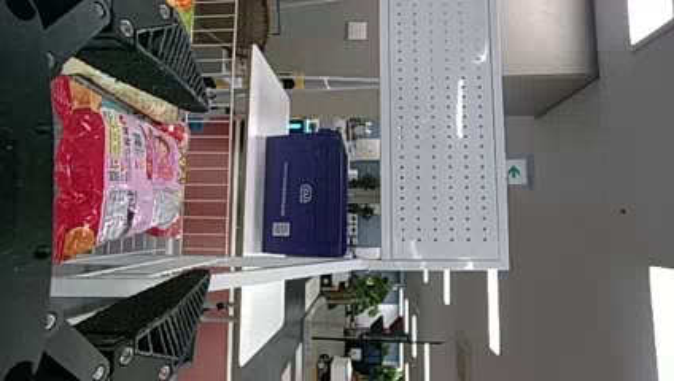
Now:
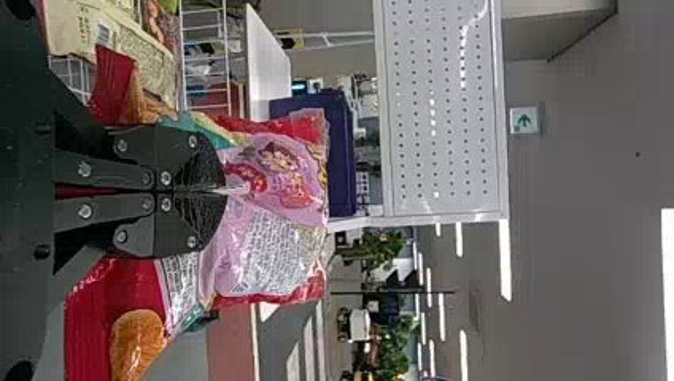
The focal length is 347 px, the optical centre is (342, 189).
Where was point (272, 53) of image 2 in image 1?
[273, 91]
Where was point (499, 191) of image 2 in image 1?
[499, 239]
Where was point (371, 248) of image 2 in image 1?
[357, 292]
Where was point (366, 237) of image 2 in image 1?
[352, 280]
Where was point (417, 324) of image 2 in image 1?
[400, 376]
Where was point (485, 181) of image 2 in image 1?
[485, 229]
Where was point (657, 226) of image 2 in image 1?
[644, 283]
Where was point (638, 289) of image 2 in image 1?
[630, 350]
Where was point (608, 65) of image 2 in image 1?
[592, 125]
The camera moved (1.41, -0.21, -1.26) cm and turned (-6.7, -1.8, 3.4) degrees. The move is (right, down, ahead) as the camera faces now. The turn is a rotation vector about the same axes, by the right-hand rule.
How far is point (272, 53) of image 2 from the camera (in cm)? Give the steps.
Match in image 1: (273, 91)
Lens distortion: small
With the camera's turn undone = (273, 91) rotated by (6.7, 1.8, -3.4) degrees = (275, 50)
Parallax in x = 275 - 272 = 3 px, too small to triangulate
Depth ≈ 155.8 cm
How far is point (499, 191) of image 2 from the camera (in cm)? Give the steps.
Match in image 1: (499, 239)
Lens distortion: small
With the camera's turn undone = (499, 239) rotated by (6.7, 1.8, -3.4) degrees = (512, 189)
Parallax in x = 512 - 499 = 13 px
Pixels from centre = 512 - 342 = 170 px
Depth = (focal length * move right - pixels from centre * move ahead) / parallax = (347 * 1.41 - 170 * (-1.26)) / 13 = (489.27 - (-214.2)) / 13 = 703.47 / 13 = 54.1 cm
